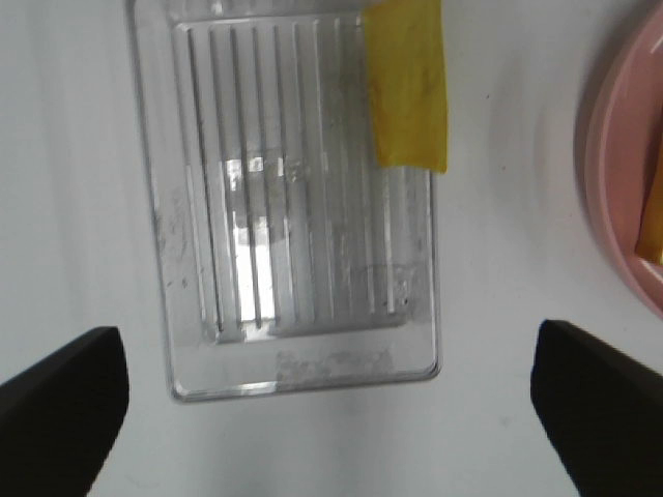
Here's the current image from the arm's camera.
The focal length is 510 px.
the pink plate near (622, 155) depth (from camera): 28.2 cm
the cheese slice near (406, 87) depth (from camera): 24.7 cm
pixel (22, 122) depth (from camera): 27.3 cm
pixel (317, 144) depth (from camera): 28.2 cm
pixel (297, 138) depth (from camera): 28.1 cm
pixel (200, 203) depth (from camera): 28.4 cm
